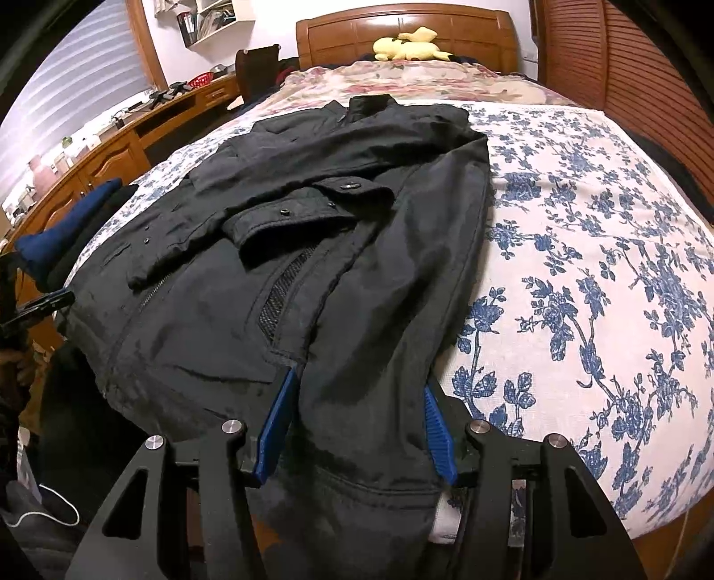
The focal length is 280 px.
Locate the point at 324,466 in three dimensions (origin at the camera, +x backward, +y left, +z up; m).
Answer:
(-0.095, 0.013, -0.063)

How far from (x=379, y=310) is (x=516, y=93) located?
30.56 inches

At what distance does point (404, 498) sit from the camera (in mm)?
83

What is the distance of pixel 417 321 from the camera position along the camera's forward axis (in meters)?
0.125

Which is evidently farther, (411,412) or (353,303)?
(353,303)

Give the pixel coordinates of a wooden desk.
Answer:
(133, 138)

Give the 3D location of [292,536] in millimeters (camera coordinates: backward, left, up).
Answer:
(-77, 26, -90)

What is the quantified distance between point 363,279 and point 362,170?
12.0cm

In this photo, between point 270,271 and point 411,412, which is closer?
point 411,412

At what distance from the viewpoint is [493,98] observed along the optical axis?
0.453 m

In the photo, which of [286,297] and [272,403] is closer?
[272,403]

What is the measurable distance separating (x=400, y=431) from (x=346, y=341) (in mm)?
45

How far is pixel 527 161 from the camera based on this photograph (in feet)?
0.715

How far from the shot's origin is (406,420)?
0.100 metres

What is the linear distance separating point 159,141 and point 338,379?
5.461 ft

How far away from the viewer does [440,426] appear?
76 millimetres

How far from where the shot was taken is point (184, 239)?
19.7 cm

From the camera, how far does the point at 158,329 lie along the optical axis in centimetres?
14.9
